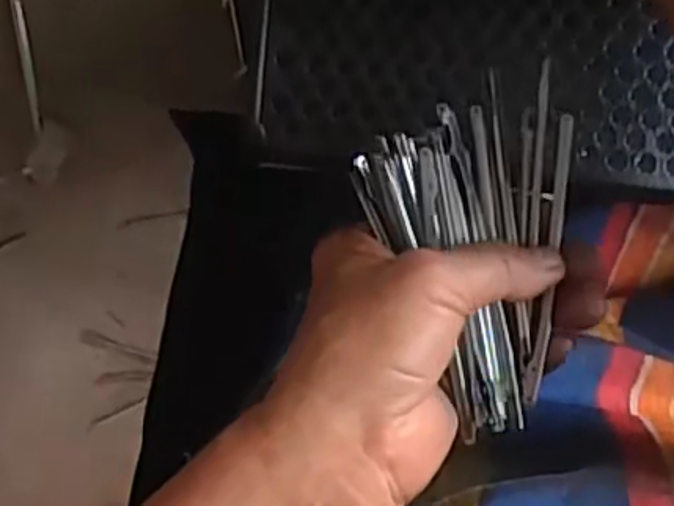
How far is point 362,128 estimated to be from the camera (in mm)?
361

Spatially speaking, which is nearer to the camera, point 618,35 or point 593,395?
point 618,35

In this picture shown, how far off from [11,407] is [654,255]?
744 millimetres

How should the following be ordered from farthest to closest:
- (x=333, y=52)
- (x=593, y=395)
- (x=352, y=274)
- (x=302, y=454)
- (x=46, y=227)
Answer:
(x=46, y=227)
(x=593, y=395)
(x=333, y=52)
(x=352, y=274)
(x=302, y=454)

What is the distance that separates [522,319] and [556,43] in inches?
4.54

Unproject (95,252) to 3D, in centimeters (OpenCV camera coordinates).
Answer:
(-25.6, -0.1, 95.3)

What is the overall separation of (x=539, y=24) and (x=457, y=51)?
3.4cm

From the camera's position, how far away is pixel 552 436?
13.75 inches

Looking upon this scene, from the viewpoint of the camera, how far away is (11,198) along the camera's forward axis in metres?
0.964

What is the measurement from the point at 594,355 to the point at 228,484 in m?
0.206

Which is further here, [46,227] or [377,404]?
[46,227]

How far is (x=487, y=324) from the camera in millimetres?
323

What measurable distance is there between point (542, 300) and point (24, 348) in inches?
30.45

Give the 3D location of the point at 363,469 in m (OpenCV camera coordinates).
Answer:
(0.008, 0.068, 0.279)

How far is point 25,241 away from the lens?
96.7 centimetres

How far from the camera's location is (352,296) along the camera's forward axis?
29.0cm

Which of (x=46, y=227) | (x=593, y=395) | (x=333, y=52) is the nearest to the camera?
(x=333, y=52)

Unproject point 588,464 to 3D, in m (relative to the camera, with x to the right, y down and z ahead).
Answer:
(0.090, 0.076, 0.317)

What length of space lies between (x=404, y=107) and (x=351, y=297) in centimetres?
10.3

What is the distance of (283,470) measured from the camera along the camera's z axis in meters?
0.270

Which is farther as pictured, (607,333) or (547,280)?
(607,333)

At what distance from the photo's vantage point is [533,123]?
1.053 ft

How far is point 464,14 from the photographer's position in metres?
0.358
